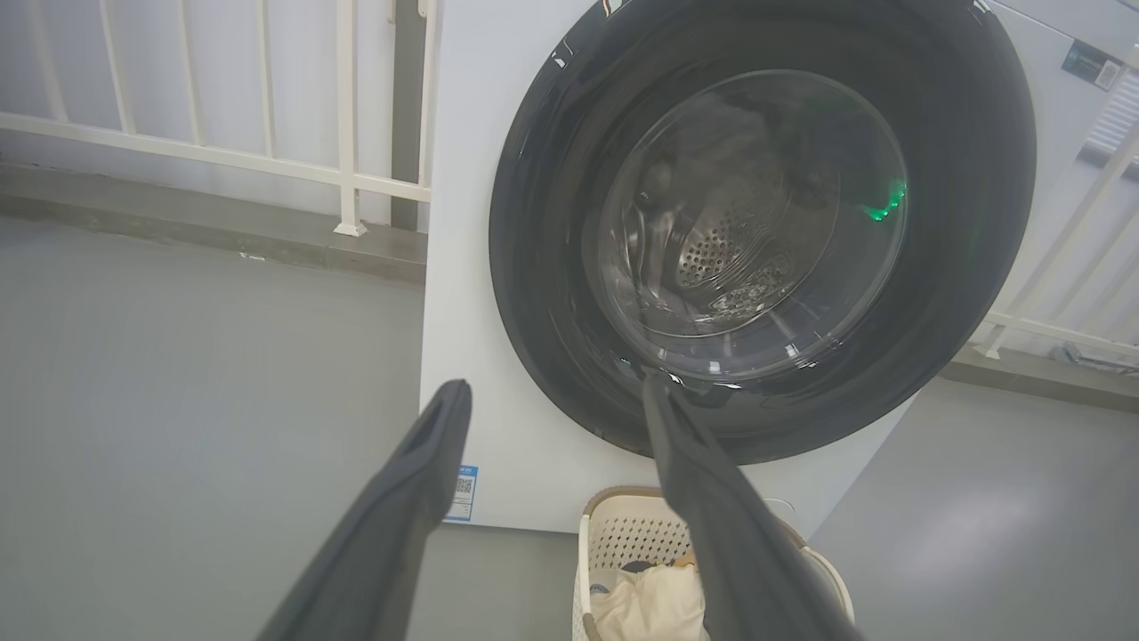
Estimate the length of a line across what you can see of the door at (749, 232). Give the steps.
True size ≈ 47.3 cm
Edge pixels: (488, 232), (1022, 232)
Size in the image = 1022 - 488 = 534 px
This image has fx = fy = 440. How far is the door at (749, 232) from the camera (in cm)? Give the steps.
Depth = focal length × true size / size in the image = 440 × 47.3 / 534 = 39.0 cm
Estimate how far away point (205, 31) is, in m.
0.995
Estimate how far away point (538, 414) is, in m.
0.507
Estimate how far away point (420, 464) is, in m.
0.078
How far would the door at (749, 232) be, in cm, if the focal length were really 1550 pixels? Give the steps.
Depth = focal length × true size / size in the image = 1550 × 47.3 / 534 = 137.3 cm
